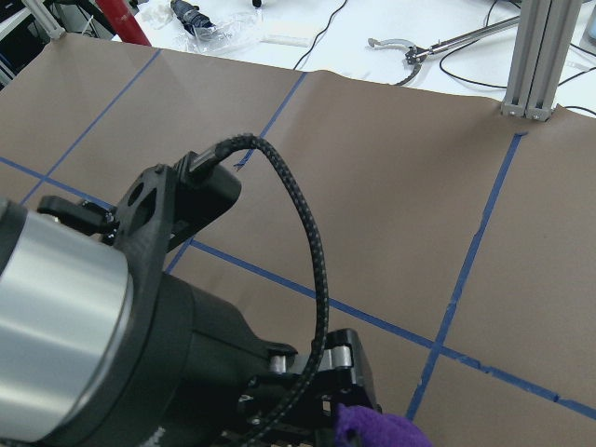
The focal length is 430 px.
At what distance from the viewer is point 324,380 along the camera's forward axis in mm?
202

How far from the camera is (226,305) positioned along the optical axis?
19.7 cm

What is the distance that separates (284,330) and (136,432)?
1.383ft

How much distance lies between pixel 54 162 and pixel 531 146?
88.3cm

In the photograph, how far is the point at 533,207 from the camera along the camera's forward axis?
0.568 meters

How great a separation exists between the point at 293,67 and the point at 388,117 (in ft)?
1.301

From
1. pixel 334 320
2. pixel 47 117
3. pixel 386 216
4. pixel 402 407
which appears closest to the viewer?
pixel 402 407

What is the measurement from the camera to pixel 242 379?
0.589 ft

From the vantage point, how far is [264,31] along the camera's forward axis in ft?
3.633

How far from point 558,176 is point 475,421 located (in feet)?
1.122

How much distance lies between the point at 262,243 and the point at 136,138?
1.311 feet

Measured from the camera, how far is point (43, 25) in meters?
1.119

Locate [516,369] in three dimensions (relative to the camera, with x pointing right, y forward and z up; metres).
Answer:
(0.239, 0.473, -0.162)

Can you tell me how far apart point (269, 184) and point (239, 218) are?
75 millimetres

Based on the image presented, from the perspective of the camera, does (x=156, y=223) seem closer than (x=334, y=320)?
Yes

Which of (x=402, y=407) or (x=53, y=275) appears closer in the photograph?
(x=53, y=275)

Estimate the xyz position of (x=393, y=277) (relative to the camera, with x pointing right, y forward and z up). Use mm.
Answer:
(124, 567, -72)

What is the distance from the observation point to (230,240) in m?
0.668

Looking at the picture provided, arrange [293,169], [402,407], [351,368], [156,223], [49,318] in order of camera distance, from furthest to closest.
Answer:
1. [293,169]
2. [402,407]
3. [351,368]
4. [156,223]
5. [49,318]

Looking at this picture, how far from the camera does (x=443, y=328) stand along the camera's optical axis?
0.516m

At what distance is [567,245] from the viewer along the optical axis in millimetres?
530

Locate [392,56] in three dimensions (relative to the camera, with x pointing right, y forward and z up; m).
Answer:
(0.207, 0.954, 0.367)
